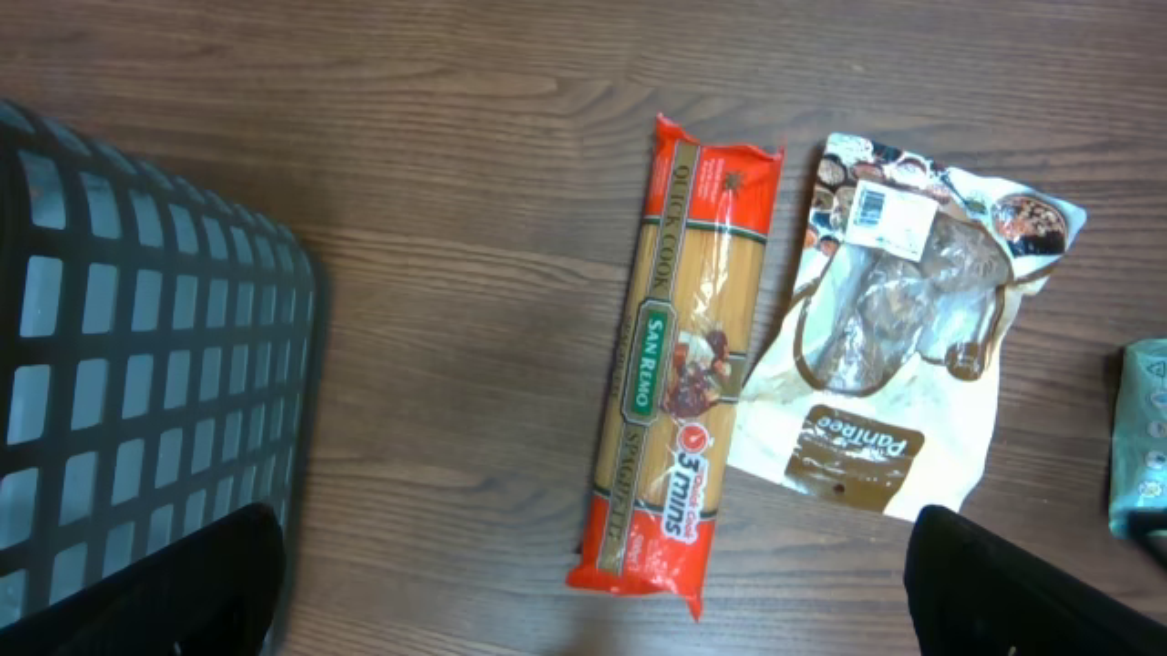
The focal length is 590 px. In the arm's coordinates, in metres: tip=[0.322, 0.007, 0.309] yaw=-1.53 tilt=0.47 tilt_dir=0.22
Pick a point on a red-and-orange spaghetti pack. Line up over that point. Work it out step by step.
Red-and-orange spaghetti pack: at (679, 372)
Going straight down, the gripper lands at: (623, 383)
Gap right in the picture ≈ 0.035 m
Gap up in the picture ≈ 0.009 m
Picture right, in the arm's axes = (cos(yaw), sin(yaw)) = (cos(-1.53), sin(-1.53)) = (0.041, -0.999)
Picture up, in the arm's axes = (-sin(yaw), cos(yaw)) = (0.999, 0.041)
Move = gap right × picture right + gap up × picture up = 0.035 × (0.041, -0.999) + 0.009 × (0.999, 0.041) = (0.010, -0.035) m
Target = tip + move = (0.322, 0.007) + (0.010, -0.035) = (0.332, -0.028) m
Length of the move = √(0.010² + (-0.035)²) = 0.036 m
Lined up before moving (within 0.02 m)? 0.036 ≥ 0.02, so no
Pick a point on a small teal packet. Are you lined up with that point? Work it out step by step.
Small teal packet: at (1140, 412)
Going straight down, the gripper lands at: (623, 383)
Gap right in the picture ≈ 0.318 m
Gap up in the picture ≈ -0.012 m
Picture right, in the arm's axes = (cos(yaw), sin(yaw)) = (cos(-1.53), sin(-1.53)) = (0.041, -0.999)
Picture up, in the arm's axes = (-sin(yaw), cos(yaw)) = (0.999, 0.041)
Move = gap right × picture right + gap up × picture up = 0.318 × (0.041, -0.999) + (-0.012) × (0.999, 0.041) = (0.001, -0.318) m
Target = tip + move = (0.322, 0.007) + (0.001, -0.318) = (0.323, -0.311) m
Length of the move = √(0.001² + (-0.318)²) = 0.318 m
Lined up (within 0.02 m)? 0.318 ≥ 0.02, so no
